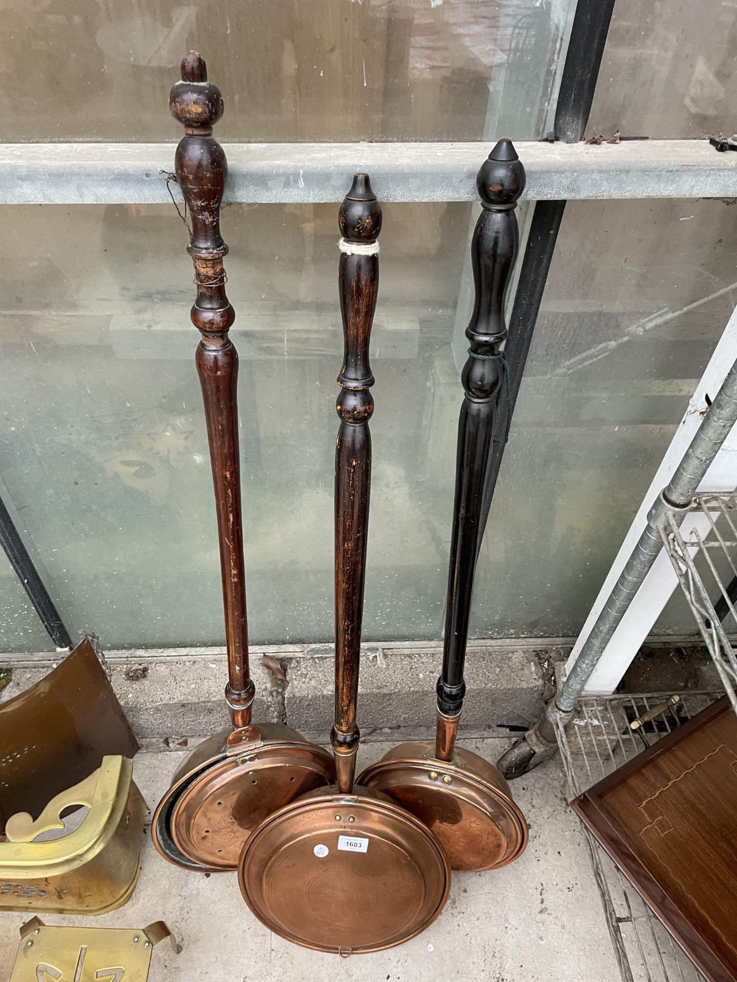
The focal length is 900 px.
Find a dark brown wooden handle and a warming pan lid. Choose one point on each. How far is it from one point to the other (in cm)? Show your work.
Dark brown wooden handle: at (213, 356), depth ~ 99.9 cm
Warming pan lid: at (344, 872), depth ~ 132.1 cm
Difference in the image plane ~ 72.0 cm
Depth difference = 132.1 - 99.9 = 32.2 cm
Straight-line distance = sqrt(difference in the image plane**2 + depth difference**2) = sqrt(72.0**2 + 32.2**2) = 78.9 cm
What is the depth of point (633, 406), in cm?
132.0
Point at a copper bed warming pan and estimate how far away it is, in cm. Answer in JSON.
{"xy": [245, 748], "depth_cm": 130.6}
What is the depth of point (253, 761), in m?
1.314
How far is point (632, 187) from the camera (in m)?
0.997
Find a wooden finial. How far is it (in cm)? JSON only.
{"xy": [196, 96], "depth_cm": 85.4}
